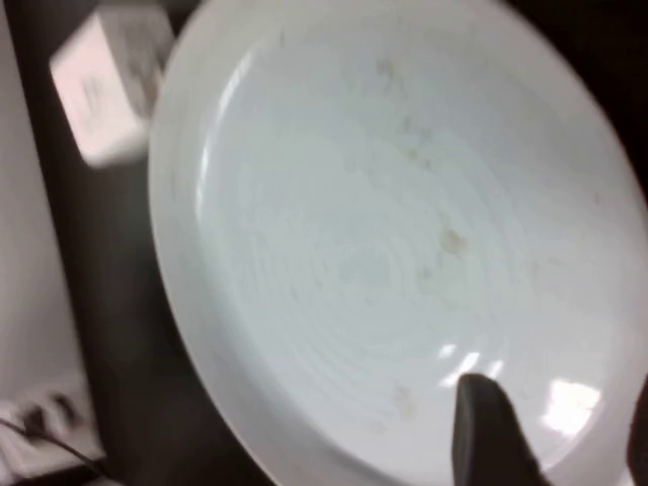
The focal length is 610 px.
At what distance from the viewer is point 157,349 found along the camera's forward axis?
1.046 feet

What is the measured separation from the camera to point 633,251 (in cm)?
13.3

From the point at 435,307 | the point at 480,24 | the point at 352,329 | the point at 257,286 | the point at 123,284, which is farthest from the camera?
the point at 123,284

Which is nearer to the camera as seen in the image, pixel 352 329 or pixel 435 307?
pixel 435 307

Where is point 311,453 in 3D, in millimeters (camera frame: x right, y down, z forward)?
(-4, 74, 233)

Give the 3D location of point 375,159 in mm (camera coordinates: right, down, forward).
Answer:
(15, -28, 176)

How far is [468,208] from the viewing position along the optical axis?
0.523ft

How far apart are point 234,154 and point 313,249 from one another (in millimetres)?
46

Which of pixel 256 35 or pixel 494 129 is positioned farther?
pixel 256 35

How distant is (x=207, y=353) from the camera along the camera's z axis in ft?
0.816

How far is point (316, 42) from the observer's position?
0.177 m

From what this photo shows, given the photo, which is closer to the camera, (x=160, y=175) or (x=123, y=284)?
(x=160, y=175)

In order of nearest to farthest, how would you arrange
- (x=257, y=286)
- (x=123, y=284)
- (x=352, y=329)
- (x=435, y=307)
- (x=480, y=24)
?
(x=480, y=24) < (x=435, y=307) < (x=352, y=329) < (x=257, y=286) < (x=123, y=284)

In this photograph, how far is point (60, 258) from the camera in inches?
14.46

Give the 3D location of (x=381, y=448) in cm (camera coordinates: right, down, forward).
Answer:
(2.0, 6.6, 21.3)

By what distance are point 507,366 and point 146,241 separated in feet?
0.605

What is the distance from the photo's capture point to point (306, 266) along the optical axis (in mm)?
211

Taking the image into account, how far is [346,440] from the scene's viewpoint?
22.5 cm

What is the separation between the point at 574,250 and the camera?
0.469 ft

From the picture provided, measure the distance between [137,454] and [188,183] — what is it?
0.219 meters

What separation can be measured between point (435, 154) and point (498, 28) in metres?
0.035

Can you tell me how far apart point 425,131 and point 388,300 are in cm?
5.5

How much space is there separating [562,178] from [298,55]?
3.40 inches
